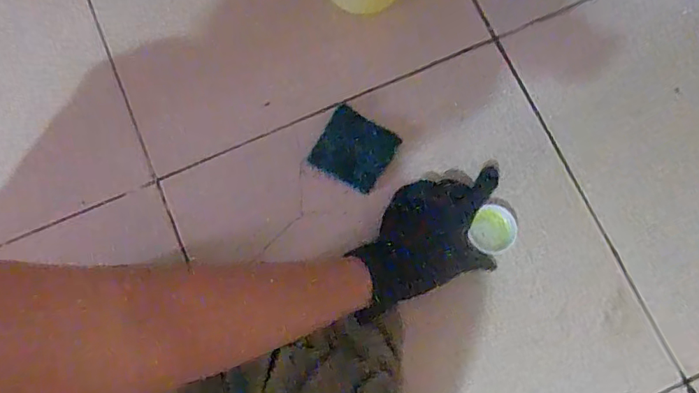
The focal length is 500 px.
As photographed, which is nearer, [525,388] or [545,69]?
[525,388]

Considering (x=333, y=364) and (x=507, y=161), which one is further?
(x=507, y=161)

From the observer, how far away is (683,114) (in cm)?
54.6

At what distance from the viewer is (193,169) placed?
1.758 feet

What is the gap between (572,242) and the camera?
0.510 metres

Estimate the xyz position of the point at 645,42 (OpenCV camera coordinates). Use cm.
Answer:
(32.7, -17.0, 55.0)

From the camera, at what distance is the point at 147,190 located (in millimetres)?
529

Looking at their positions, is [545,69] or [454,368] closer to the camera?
[454,368]

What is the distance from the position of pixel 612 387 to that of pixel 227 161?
452 millimetres

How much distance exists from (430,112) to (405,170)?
0.074m

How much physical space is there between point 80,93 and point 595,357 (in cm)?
61.5

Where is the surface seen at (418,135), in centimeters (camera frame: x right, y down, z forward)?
(7.3, -6.5, 53.1)

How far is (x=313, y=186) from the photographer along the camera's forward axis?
53.3cm

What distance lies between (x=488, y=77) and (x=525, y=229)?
0.567 feet

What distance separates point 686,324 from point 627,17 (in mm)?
333

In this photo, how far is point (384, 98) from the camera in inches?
21.46

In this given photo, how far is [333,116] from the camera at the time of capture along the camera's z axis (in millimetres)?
542

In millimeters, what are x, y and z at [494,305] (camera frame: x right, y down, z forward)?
(142, 107, 485)

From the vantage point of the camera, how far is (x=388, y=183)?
0.516 m

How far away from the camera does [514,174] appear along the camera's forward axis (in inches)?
20.55
